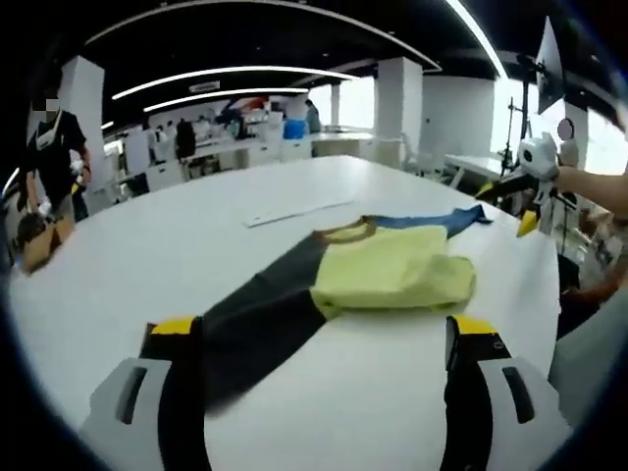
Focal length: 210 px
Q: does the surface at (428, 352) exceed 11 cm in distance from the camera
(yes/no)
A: yes
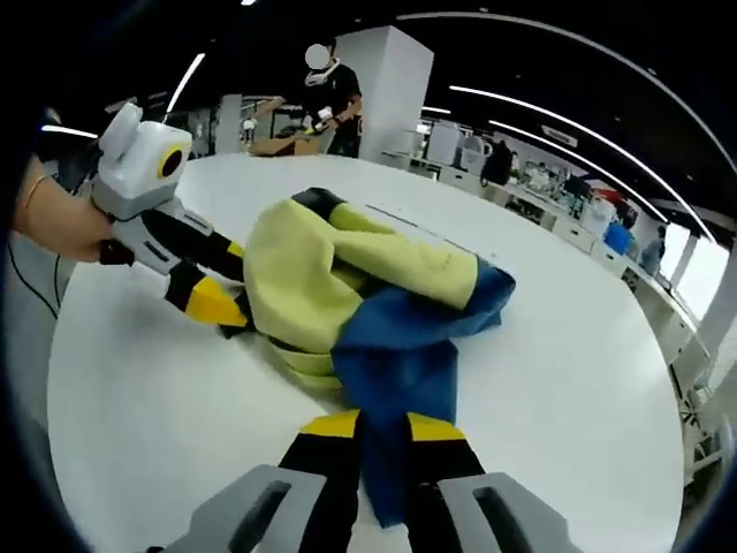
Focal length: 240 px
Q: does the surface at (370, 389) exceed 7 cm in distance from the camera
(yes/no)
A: yes
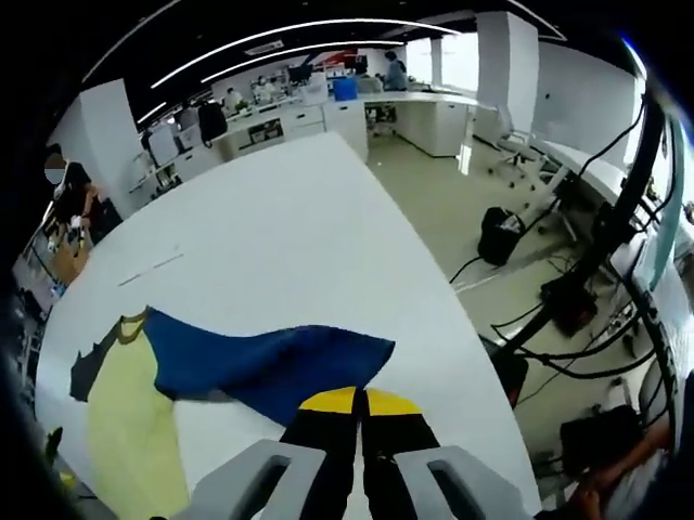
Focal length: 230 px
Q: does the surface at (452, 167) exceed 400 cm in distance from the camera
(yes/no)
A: no
